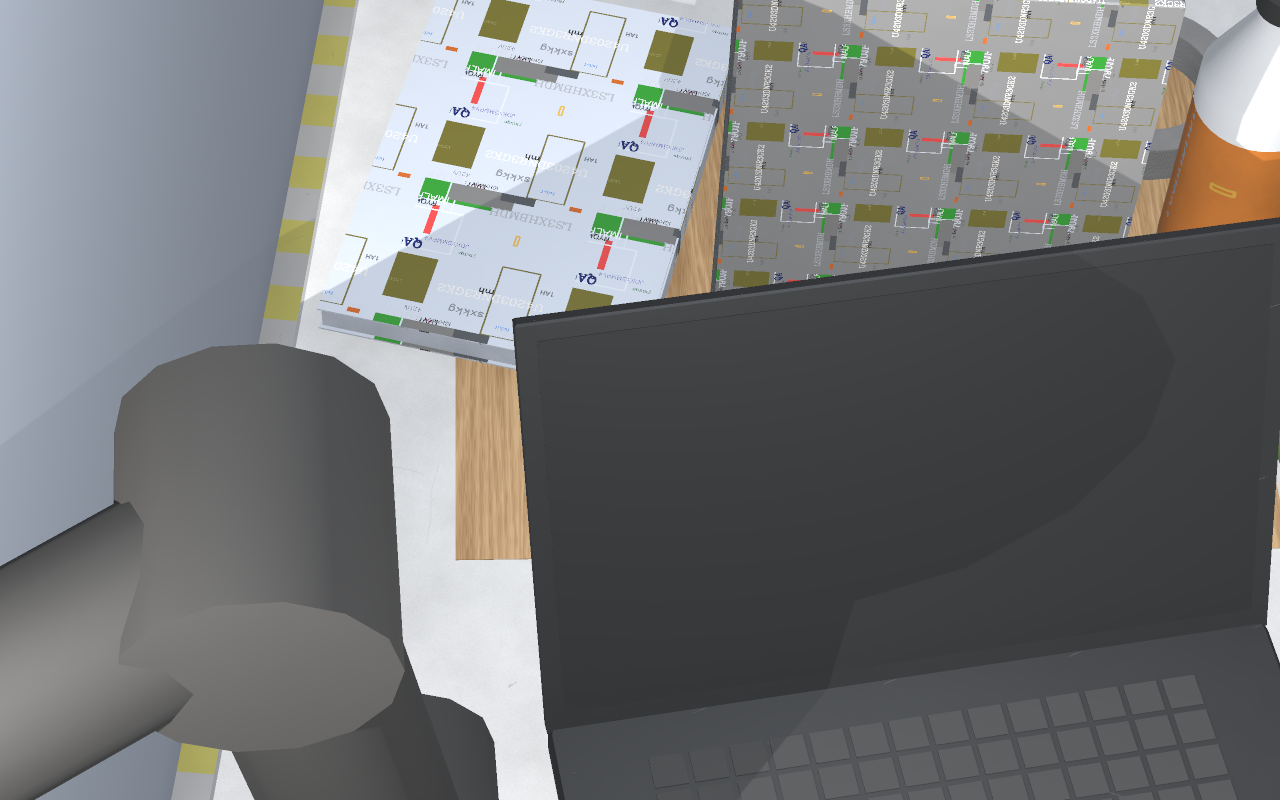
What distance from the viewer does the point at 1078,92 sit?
1342 millimetres

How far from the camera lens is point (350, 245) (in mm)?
1555

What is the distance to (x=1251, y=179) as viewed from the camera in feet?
4.89

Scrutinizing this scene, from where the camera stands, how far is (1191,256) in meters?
1.33

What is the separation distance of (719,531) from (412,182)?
12.71 inches

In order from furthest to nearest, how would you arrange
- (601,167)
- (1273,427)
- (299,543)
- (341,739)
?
(601,167)
(1273,427)
(341,739)
(299,543)

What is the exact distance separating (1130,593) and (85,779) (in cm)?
87.2

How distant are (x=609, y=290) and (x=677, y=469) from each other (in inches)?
8.86

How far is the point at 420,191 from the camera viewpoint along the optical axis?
157.8 centimetres

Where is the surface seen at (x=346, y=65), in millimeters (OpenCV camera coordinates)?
(-161, -184, 1652)

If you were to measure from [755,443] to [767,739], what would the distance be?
0.492 ft

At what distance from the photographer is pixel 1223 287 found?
134.4 centimetres

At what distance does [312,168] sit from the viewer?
2.77 metres

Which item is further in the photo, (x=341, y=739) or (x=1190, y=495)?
(x=1190, y=495)

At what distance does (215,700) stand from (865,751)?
1.603 feet

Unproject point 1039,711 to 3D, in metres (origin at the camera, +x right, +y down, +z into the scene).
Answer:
(0.187, 0.146, 1.409)

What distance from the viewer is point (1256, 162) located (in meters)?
1.48

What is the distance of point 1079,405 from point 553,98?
39.2 cm

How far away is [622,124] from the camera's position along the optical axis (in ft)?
5.28

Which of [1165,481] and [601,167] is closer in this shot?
[1165,481]

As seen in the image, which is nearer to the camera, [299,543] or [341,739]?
[299,543]

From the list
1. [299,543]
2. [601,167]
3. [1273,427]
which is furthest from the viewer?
[601,167]

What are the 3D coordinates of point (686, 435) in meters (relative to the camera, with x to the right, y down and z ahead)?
(0.021, 0.016, 1.330)
